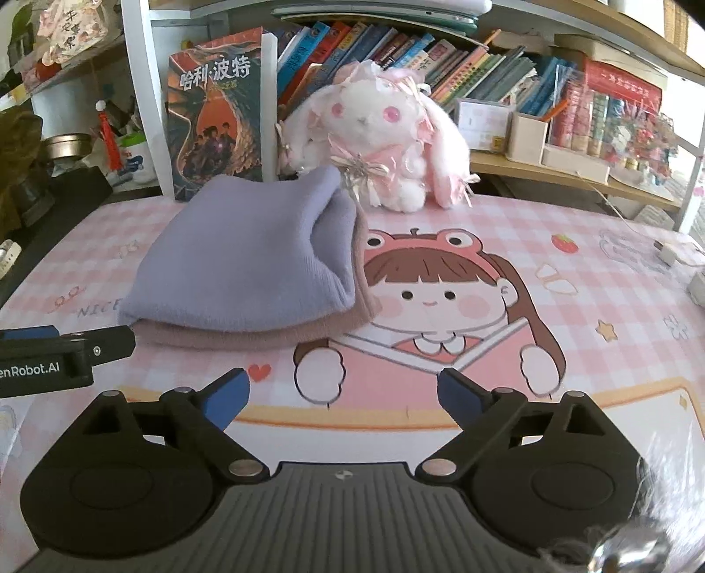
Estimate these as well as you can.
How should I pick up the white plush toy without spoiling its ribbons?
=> Hold it gently around the body, avoiding the bows.
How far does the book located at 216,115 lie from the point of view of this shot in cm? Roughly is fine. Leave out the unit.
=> 36
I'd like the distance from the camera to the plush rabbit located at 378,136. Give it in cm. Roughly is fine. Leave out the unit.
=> 32
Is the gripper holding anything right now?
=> No, its jaws are open and empty.
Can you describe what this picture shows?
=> A black robot gripper faces a desk with a pink checked cartoon mat, where folded cloths lie in front of a plush rabbit and shelves of books.
